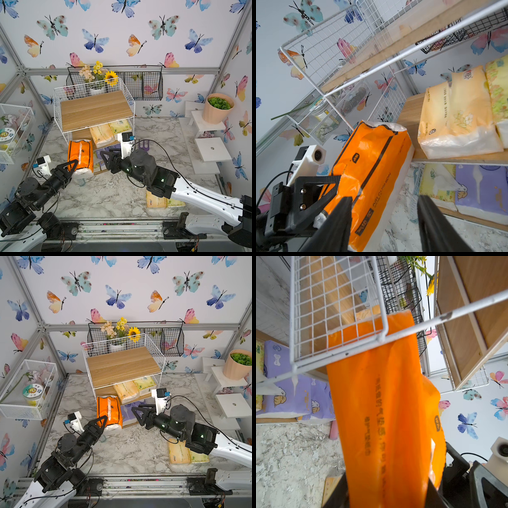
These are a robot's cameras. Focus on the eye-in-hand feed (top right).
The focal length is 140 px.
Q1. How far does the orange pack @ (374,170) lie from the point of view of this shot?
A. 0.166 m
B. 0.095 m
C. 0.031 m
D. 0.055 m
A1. A

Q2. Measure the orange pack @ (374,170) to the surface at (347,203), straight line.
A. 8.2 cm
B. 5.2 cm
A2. A

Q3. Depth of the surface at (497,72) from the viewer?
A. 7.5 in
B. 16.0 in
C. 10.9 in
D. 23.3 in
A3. A

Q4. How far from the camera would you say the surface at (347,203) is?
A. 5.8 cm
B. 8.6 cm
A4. B

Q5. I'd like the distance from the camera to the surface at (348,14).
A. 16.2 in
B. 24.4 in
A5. B

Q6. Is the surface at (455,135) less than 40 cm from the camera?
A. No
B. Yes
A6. B

